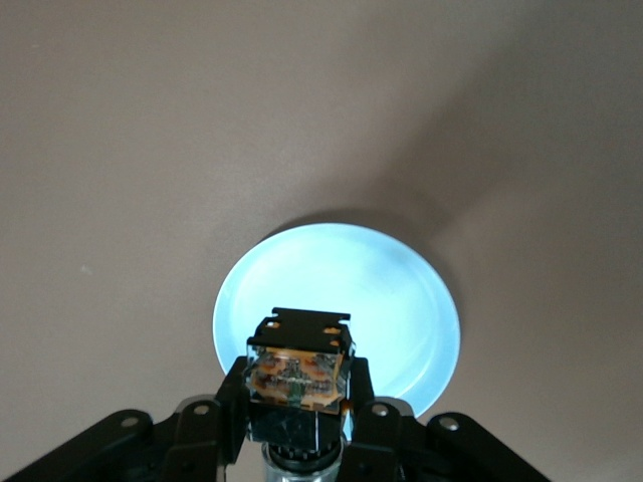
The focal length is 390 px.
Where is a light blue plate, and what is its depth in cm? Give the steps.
Location: (340, 268)
Edge pixels: (223, 283), (459, 337)
Size in the image = √((459 - 223)² + (337 - 283)²) = 242 px
Real size ≈ 17.7 cm
Distance from the camera = focal length × real size / size in the image = 390 × 17.7 / 242 = 28.5 cm
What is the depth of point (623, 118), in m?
0.24
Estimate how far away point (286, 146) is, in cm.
27.1
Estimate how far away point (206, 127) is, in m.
0.27
